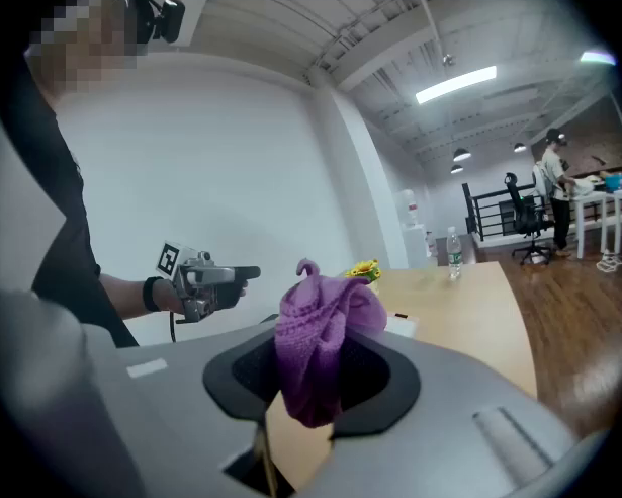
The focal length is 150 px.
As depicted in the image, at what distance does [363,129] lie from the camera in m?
1.38

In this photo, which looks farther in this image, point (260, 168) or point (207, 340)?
point (260, 168)

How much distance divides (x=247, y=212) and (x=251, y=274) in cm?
64.1

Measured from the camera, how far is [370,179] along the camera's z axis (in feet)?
4.04

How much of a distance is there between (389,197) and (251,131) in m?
1.42

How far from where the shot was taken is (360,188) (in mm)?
1244

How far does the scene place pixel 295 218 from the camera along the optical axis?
3.367 feet

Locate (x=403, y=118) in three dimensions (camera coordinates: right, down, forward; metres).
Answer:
(1.828, -2.617, 2.215)

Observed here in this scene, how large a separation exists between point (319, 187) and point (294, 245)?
544 mm

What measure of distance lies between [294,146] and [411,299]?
4.243 feet

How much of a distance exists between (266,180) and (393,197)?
1553mm

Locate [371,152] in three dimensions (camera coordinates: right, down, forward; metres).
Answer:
(0.630, -1.013, 1.376)

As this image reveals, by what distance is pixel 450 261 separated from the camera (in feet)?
1.79

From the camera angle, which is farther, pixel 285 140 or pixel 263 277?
pixel 285 140

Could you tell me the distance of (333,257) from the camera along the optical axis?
119.3 centimetres

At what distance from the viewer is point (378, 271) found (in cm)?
64.6

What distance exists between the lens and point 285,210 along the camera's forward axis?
0.98 meters

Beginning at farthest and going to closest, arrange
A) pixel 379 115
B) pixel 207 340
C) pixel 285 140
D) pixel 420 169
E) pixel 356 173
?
pixel 420 169, pixel 379 115, pixel 356 173, pixel 285 140, pixel 207 340

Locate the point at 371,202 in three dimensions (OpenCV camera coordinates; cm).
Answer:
(51.6, -39.3, 121.8)

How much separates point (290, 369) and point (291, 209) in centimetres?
100.8

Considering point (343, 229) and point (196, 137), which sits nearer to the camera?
point (196, 137)

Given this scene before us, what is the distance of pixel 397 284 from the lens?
0.70m

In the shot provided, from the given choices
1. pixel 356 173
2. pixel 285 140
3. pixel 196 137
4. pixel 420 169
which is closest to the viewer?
pixel 196 137
